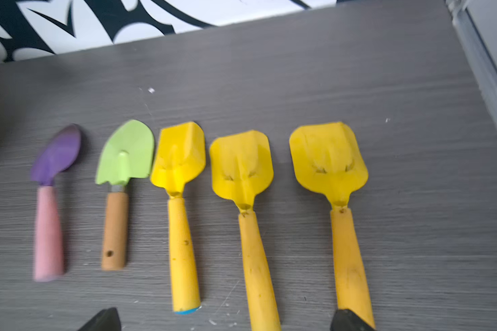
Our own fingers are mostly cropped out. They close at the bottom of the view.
Exercise: find the lateral displacement from the fingertips to the green-bladed wooden-handled trowel at <119, 182>.
Roughly 141 mm to the left.

How far sideways must you move the gripper to be aligned with the purple-bladed pink-handled scoop at <49, 203>?
Just about 222 mm to the left.

Find the depth of the green-bladed wooden-handled trowel at <119, 182>.
I'd say 276 mm.

How far forward must the end effector still travel before its fingertips come level with the purple-bladed pink-handled scoop at <49, 203>?
Close to 171 mm.

